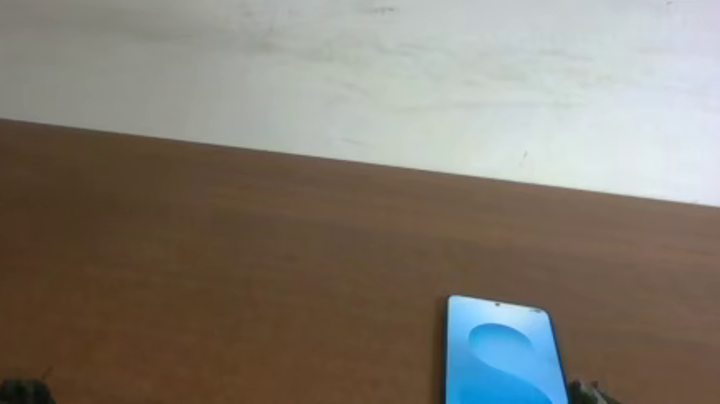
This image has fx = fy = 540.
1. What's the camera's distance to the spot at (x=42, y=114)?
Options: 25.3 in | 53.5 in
25.3 in
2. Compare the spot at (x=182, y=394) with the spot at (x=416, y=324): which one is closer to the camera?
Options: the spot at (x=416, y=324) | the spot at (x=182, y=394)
the spot at (x=182, y=394)
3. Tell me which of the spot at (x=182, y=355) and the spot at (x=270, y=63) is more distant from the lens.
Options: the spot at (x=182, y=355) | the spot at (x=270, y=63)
the spot at (x=270, y=63)
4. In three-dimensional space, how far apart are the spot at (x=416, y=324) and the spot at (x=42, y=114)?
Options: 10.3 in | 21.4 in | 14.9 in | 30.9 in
21.4 in
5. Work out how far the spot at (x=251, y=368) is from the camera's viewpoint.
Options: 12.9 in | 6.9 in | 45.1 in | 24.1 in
12.9 in
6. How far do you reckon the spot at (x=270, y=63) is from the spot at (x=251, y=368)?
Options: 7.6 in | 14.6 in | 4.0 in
14.6 in
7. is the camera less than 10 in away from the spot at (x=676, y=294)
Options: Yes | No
No
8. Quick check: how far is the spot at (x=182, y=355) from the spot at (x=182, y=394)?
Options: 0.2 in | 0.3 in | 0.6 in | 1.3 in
1.3 in
